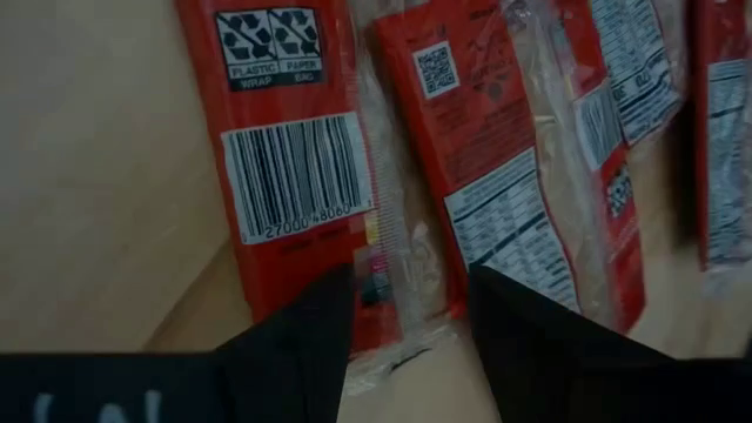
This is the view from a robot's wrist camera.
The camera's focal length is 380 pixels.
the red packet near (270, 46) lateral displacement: 0.04 metres to the left
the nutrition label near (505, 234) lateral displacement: 0.03 metres to the right
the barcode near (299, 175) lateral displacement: 0.03 metres to the left
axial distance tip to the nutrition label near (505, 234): 0.02 metres
